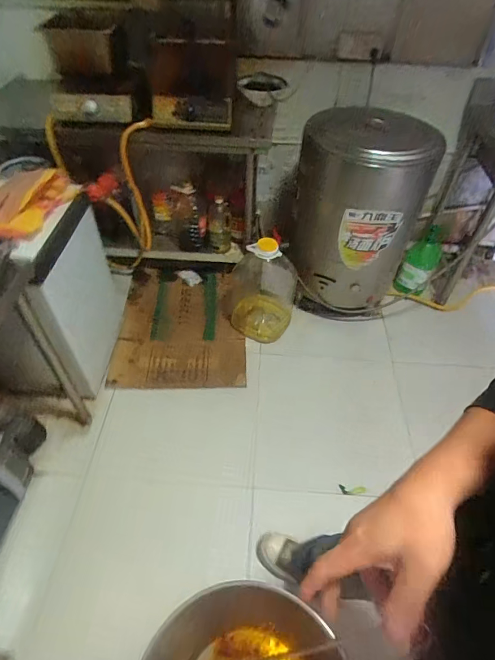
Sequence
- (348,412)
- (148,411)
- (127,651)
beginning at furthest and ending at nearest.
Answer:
(348,412) → (148,411) → (127,651)

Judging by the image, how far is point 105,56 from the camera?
3.975 ft

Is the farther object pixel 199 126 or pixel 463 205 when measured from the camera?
pixel 463 205

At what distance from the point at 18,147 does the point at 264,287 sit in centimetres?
108.2

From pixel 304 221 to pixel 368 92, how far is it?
0.591 metres

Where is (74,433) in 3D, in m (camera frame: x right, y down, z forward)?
(-0.652, 0.389, 1.475)

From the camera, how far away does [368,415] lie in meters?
1.739

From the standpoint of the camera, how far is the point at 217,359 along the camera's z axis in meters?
1.718

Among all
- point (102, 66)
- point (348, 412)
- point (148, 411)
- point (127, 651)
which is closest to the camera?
point (127, 651)

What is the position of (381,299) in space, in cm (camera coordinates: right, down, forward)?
(62.0, -14.0, 181.3)

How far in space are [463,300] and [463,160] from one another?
67.0 centimetres

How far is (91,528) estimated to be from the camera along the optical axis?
128.8 centimetres

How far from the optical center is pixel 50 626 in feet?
3.672

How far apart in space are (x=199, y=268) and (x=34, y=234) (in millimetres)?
995

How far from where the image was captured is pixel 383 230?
146.4 cm

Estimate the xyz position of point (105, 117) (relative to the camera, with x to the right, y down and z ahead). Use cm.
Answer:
(-49.1, -73.4, 134.8)

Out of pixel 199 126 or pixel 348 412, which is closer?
pixel 199 126

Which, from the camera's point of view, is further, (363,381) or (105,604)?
(363,381)

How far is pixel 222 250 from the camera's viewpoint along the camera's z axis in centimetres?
188.3

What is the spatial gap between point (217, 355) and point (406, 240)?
1138mm

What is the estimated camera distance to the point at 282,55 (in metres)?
1.452

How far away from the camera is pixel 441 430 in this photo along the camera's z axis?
1726 millimetres

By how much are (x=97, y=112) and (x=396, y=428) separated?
1.704 m
